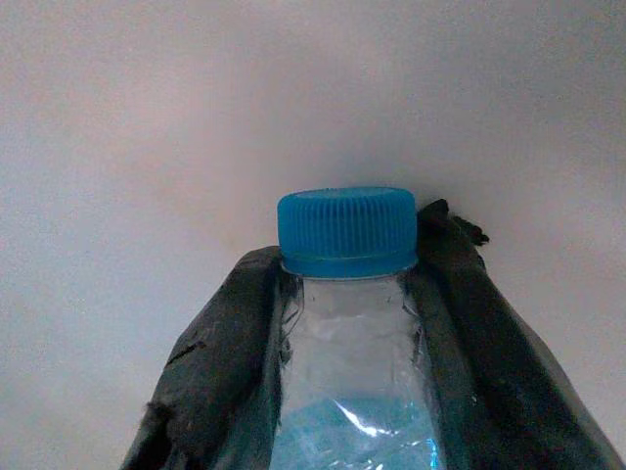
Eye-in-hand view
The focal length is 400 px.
Operator: Find a blue ribbed cap. Give the pixel, then the depth in metres.
Robot: (347, 232), 0.075 m
Operator: For this image, determine the depth of the point at (422, 133). Answer in metres.
Robot: ~0.093 m
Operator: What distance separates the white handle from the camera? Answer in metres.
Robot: Not in view
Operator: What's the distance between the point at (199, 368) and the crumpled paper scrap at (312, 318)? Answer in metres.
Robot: Not found
